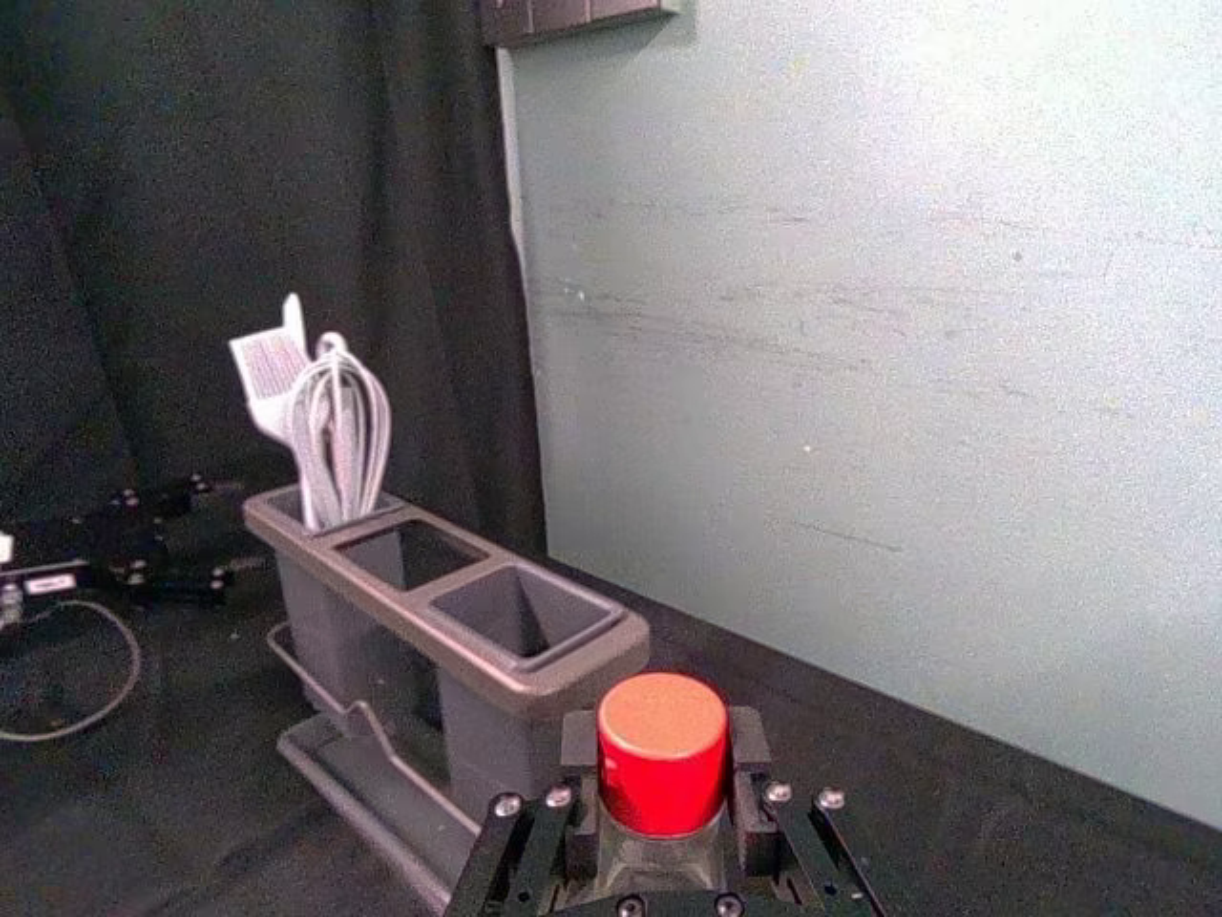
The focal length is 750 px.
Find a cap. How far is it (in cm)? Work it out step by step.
Position in the image: (652, 791)
Endpoints: (662, 673), (662, 833)
Size in pixels = 833 - 673 = 160 px
Actual size ≈ 3.0 cm
Depth = focal length · actual size / size in pixels = 750 · 3.0 / 160 = 14.1 cm
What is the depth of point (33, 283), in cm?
72.5
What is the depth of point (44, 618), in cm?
58.1
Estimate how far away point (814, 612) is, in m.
0.863
